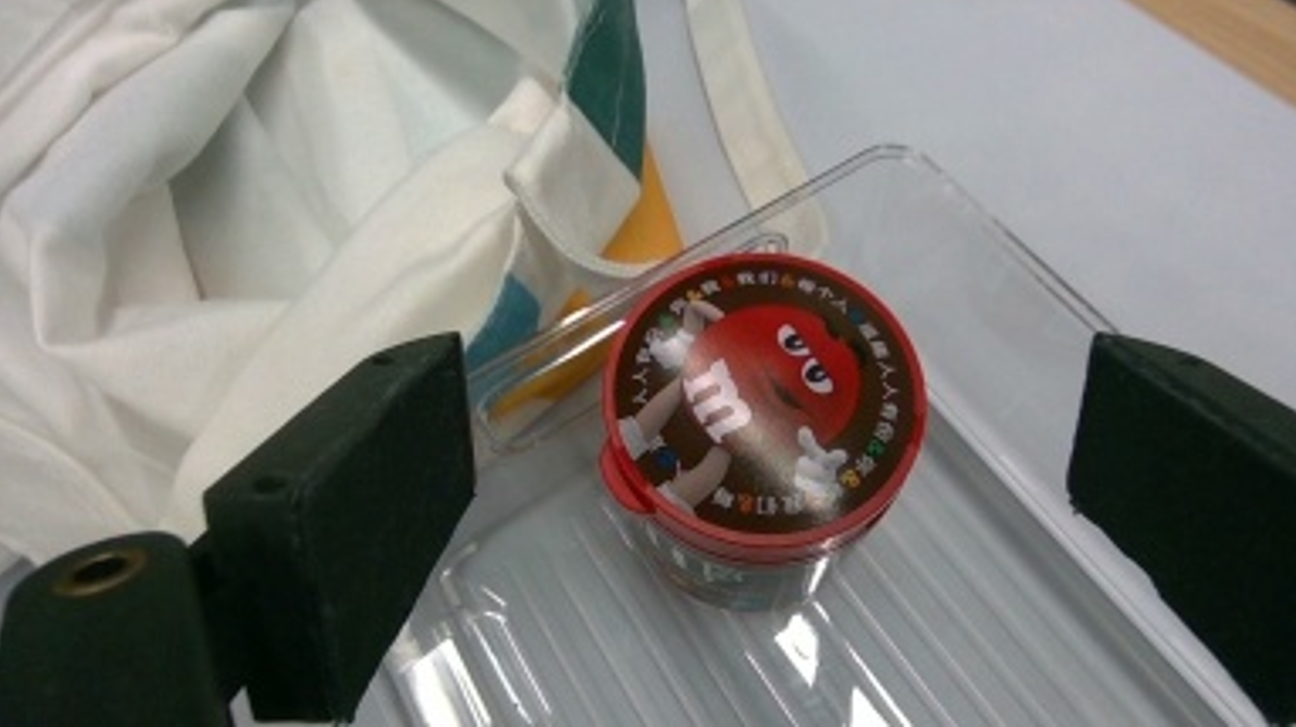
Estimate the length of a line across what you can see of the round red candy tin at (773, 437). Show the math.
Actual size ≈ 6.2 cm
Edges: (639, 309), (867, 526)
Size in the image = sqrt((867 - 639)^2 + (526 - 309)^2) = 315 px
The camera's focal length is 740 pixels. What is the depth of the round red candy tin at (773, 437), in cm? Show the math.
Distance from the camera = focal length * actual size / size in the image = 740 * 6.2 / 315 = 14.6 cm
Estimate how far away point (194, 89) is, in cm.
24.8
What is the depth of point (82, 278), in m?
0.19
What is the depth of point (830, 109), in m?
0.29
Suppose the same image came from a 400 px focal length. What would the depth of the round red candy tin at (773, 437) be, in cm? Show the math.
Distance from the camera = focal length * actual size / size in the image = 400 * 6.2 / 315 = 7.9 cm
